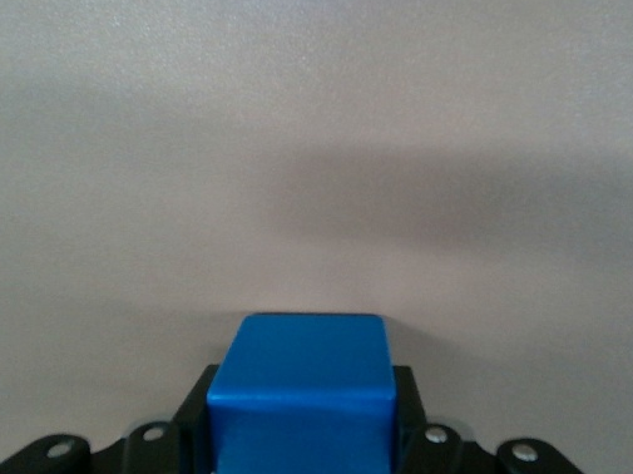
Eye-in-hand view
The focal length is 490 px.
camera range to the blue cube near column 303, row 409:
12.9 centimeters
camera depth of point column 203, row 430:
13.0 centimeters
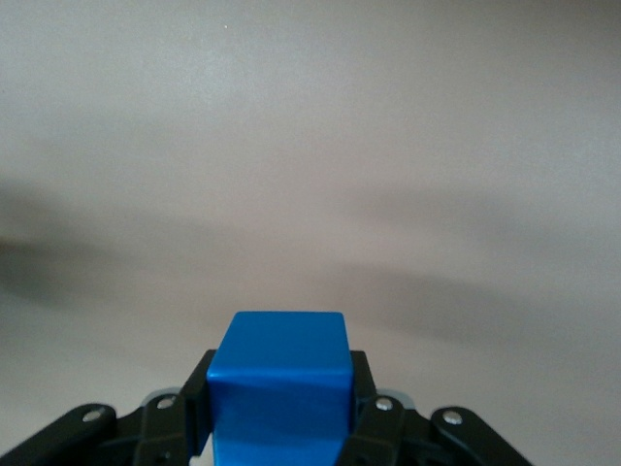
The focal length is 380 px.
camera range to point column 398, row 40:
30.1 centimeters
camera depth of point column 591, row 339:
34.8 centimeters
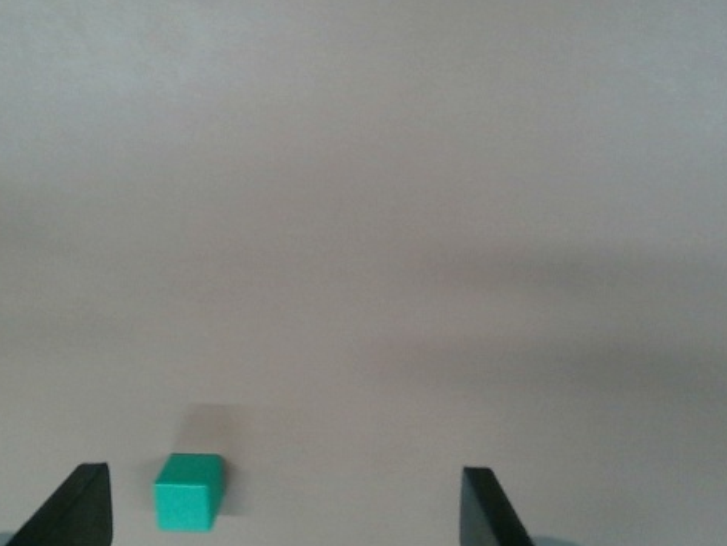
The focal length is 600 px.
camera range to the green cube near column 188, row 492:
51.9 centimeters
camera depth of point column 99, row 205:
50.1 centimeters
